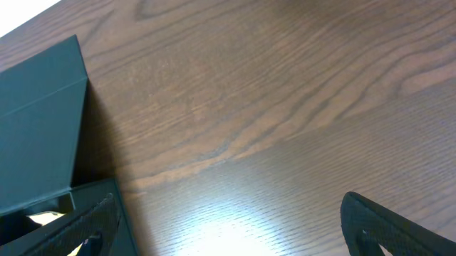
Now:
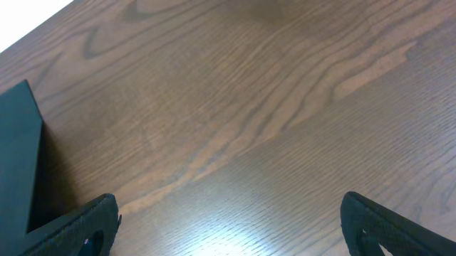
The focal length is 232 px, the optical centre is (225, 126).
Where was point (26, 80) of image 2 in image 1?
[75, 35]
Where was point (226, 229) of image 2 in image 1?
[261, 212]
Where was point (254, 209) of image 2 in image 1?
[294, 196]
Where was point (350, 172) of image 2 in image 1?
[405, 174]
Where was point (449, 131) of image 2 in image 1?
out of view
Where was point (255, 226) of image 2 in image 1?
[292, 213]
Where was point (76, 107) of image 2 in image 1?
[122, 69]
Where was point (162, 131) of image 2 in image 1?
[207, 103]
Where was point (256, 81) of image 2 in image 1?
[316, 64]
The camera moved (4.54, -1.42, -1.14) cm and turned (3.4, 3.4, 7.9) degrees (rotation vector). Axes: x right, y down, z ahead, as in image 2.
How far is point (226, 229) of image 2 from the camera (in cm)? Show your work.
Match in image 1: (261, 212)
Lens distortion: small
With the camera's turn undone = (261, 212) rotated by (-3.4, -3.4, -7.9) degrees = (260, 222)
Disparity in x = 260 − 226 = 34 px
Pixels from centre = 260 − 225 = 35 px
Depth = (focal length × move right − pixels from centre × move ahead) / disparity = (232 × 4.54 − 35 × (-1.14)) / 34 = (1053.28 − (-39.9)) / 34 = 1093.18 / 34 = 32.2 cm
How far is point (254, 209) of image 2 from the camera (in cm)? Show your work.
Match in image 1: (294, 196)
Lens distortion: small
With the camera's turn undone = (294, 196) rotated by (-3.4, -3.4, -7.9) degrees = (290, 201)
Disparity in x = 290 − 254 = 36 px
Pixels from centre = 290 − 225 = 65 px
Depth = (focal length × move right − pixels from centre × move ahead) / disparity = (232 × 4.54 − 65 × (-1.14)) / 36 = (1053.28 − (-74.1)) / 36 = 1127.38 / 36 = 31.3 cm
